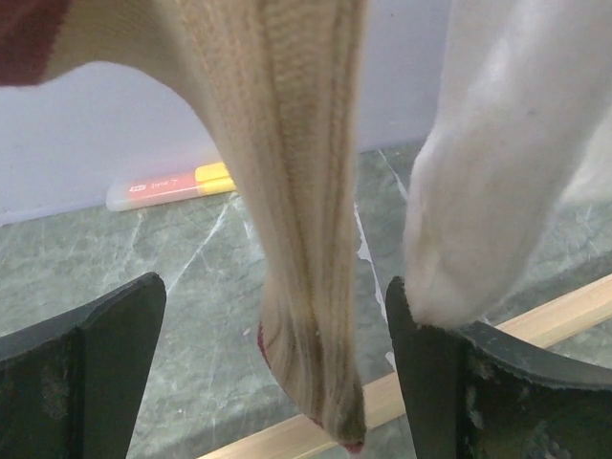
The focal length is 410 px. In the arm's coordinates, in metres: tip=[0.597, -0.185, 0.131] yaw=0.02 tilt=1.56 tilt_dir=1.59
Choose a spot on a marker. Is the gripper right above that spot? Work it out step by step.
Marker: pixel (206, 182)
Going straight down, the gripper lands at: (299, 381)
Offset right in the image ≈ -0.068 m
Offset up in the image ≈ 0.144 m
Image right, in the arm's axes = (cos(yaw), sin(yaw)) = (cos(0.02), sin(0.02)) = (1.000, 0.020)
Image up, in the arm's axes = (-sin(yaw), cos(yaw)) = (-0.020, 1.000)
Move = offset right · image right + offset up · image up = -0.068 · (1.000, 0.020) + 0.144 · (-0.020, 1.000) = (-0.071, 0.143) m
Target = tip + move = (0.597, -0.185) + (-0.071, 0.143) = (0.526, -0.042) m
Length of the move = √((-0.071)² + 0.143²) = 0.160 m
Lined up (within 0.02 m)? 0.160 ≥ 0.02, so no
